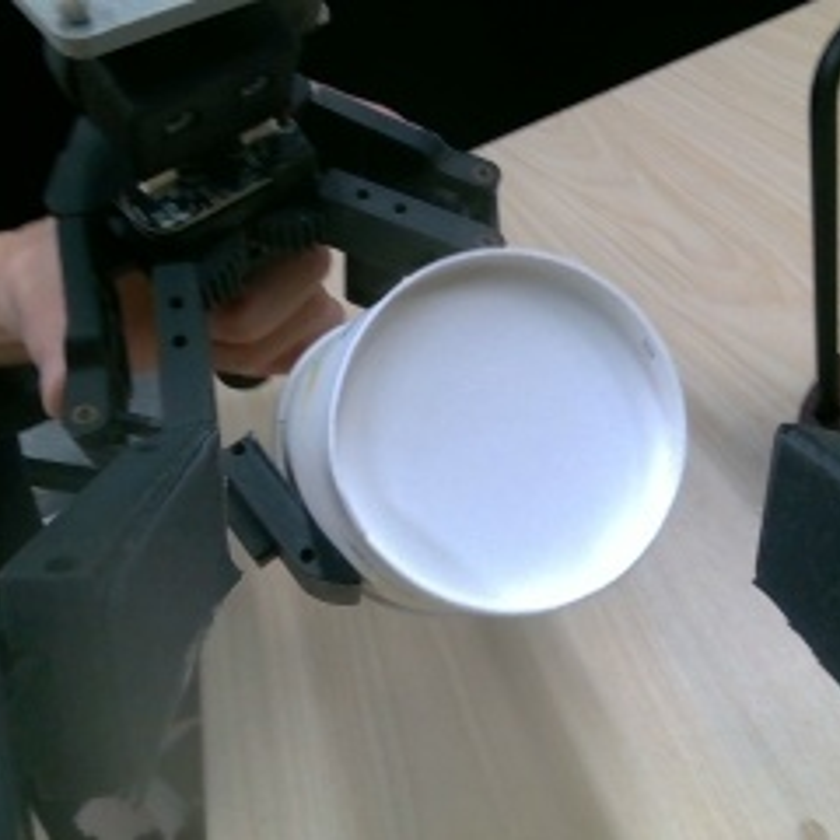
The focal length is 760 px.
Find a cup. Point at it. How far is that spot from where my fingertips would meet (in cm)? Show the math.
Where the fingertips would meet: at (485, 463), depth ≈ 11.2 cm
Cup: at (481, 411), depth ≈ 11.1 cm
Forward = object depth − fingertip depth = 11.1 − 11.2 = -0.1 cm
Right of the fingertips ≈ -0.1 cm
Down from the fingertips ≈ -0.8 cm
Distance = √(forward² + right² + down²) = √((-0.1)² + (-0.1)² + (-0.8)²) = 0.8 cm
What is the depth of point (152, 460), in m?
0.09
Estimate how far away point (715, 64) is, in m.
0.46
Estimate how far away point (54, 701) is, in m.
0.07
